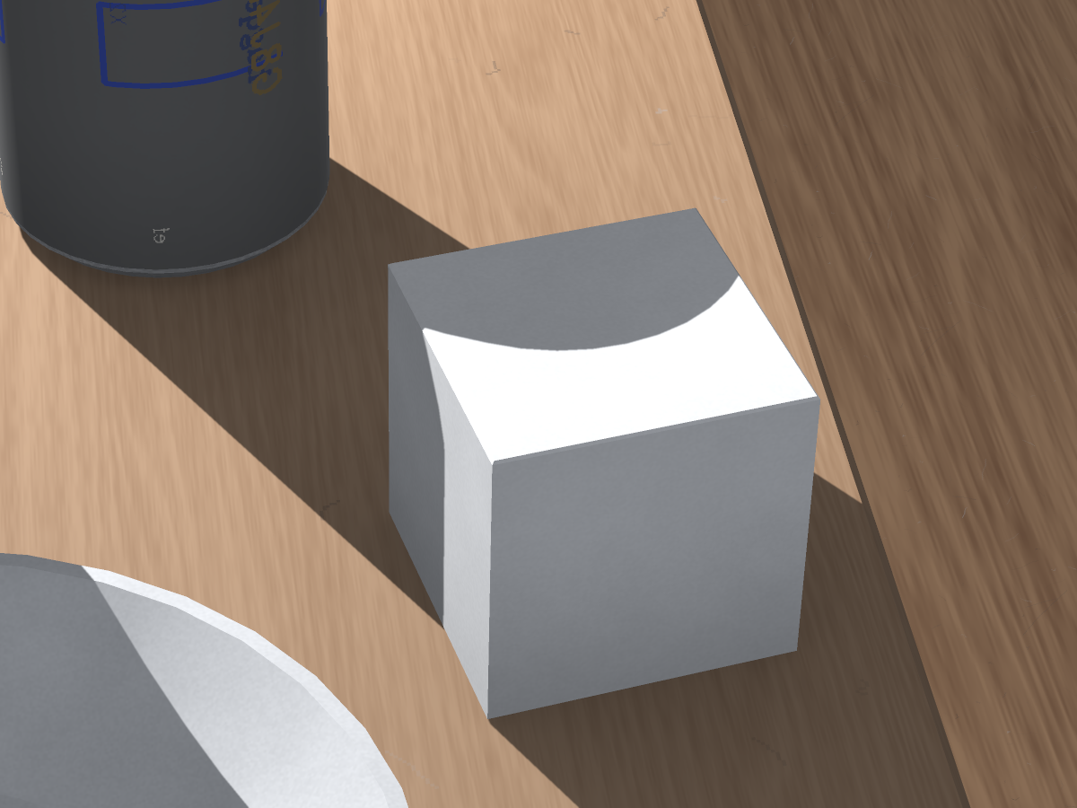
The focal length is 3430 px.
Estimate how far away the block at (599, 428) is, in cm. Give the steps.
Real size: about 7.9 cm
Opposite edges: (563, 231), (646, 684)
Size in the image = sqrt((646 - 563)^2 + (684 - 231)^2) = 461 px
Depth = focal length * real size / size in the image = 3430 * 7.9 / 461 = 58.8 cm
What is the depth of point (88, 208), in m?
0.661
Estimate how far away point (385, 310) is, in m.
0.667
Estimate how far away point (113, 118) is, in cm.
64.6
